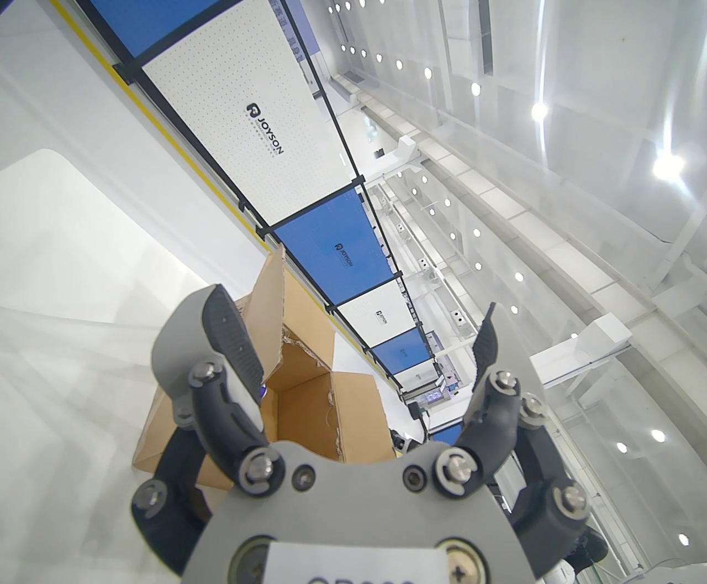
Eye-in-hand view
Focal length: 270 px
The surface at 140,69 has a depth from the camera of 161.9 cm.
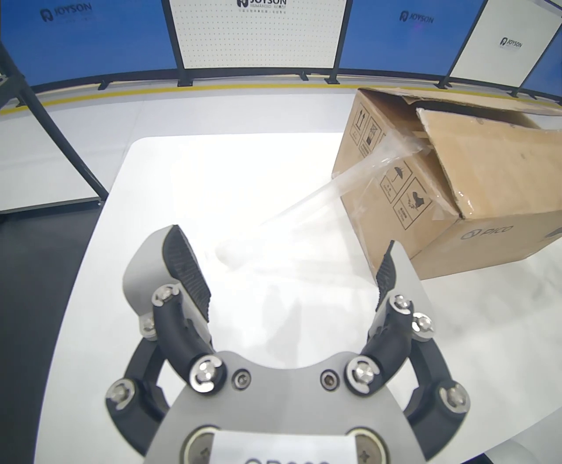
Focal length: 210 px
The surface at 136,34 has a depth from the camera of 157.3 cm.
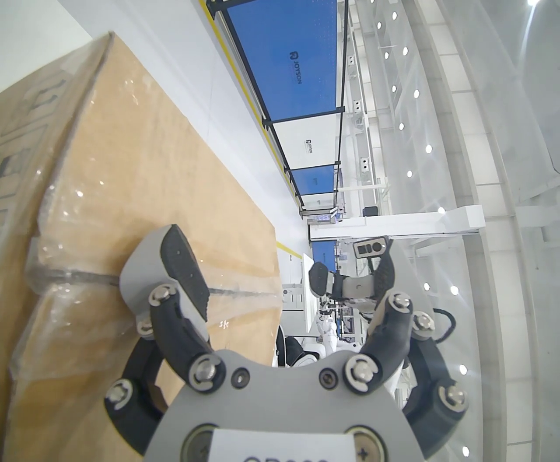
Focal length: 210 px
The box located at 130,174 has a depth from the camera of 10.1 cm.
